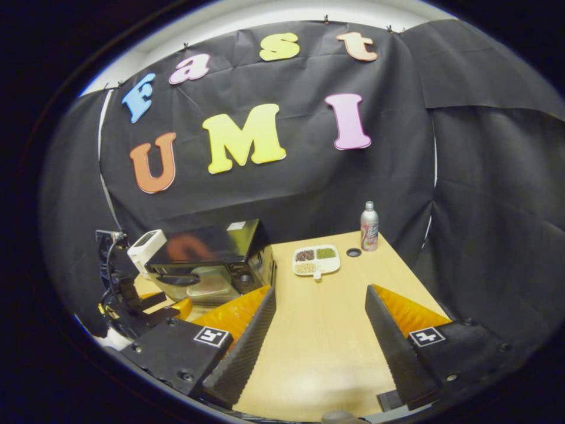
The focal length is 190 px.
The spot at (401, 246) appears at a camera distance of 33.2 in.
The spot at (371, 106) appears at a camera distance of 23.9 in.
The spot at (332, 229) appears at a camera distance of 32.4 in.
